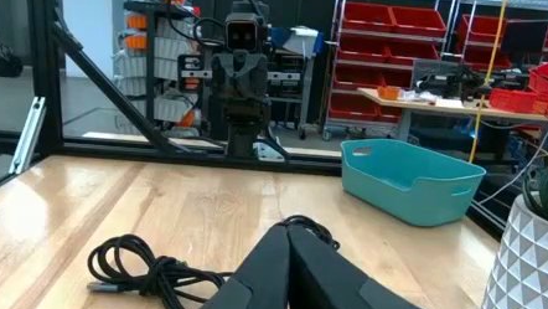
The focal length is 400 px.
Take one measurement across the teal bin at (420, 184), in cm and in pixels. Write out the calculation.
True size ~ 19.8 cm
Edges: (343, 162), (469, 203)
Apparent size = sqrt((469 - 343)**2 + (203 - 162)**2) = 133 px
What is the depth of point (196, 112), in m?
3.595
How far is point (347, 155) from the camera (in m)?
0.681
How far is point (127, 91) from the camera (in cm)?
276.2
